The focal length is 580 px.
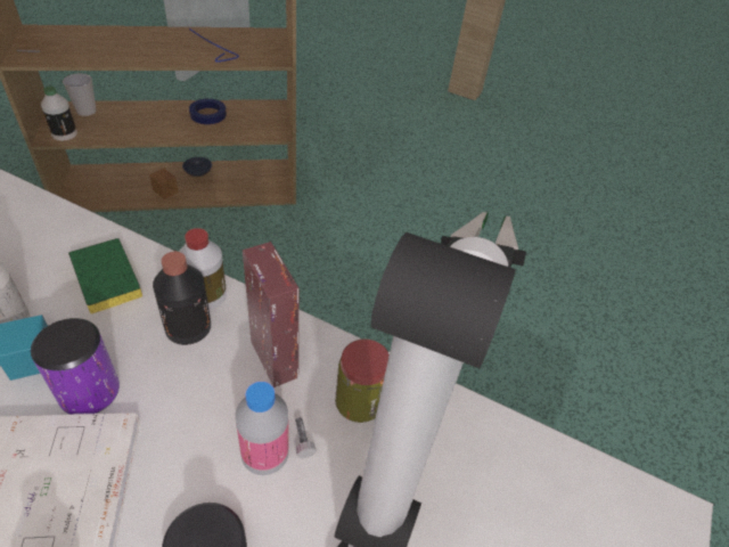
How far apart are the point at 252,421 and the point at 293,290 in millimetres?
147

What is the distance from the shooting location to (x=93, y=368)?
2.198ft

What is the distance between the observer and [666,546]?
0.672 m

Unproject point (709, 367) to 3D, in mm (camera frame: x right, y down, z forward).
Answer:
(974, 266, 1638)

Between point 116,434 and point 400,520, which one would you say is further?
point 116,434

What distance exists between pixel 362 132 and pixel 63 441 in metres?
1.817

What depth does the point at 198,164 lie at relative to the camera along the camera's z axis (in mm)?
2032

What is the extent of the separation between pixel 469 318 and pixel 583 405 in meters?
1.385

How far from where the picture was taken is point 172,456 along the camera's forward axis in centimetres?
69.4

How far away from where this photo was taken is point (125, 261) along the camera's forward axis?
34.11 inches

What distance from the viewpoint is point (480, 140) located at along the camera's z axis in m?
2.323

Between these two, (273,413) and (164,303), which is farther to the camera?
(164,303)

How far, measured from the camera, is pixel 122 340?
800 millimetres

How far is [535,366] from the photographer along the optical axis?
1.588 meters

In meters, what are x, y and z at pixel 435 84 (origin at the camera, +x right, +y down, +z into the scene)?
(0.320, -0.846, 2.600)

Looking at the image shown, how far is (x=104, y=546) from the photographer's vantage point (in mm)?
599

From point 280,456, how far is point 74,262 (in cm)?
44.2

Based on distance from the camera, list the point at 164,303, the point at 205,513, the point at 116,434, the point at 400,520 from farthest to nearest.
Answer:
the point at 164,303 > the point at 116,434 > the point at 205,513 > the point at 400,520

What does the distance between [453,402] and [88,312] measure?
1.739 ft

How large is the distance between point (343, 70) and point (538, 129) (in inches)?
35.53

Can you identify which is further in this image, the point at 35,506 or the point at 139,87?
the point at 139,87

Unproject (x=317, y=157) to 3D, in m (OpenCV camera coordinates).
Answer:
(-0.176, -0.429, 2.151)

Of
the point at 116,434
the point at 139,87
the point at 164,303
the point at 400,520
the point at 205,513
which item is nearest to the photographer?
the point at 400,520
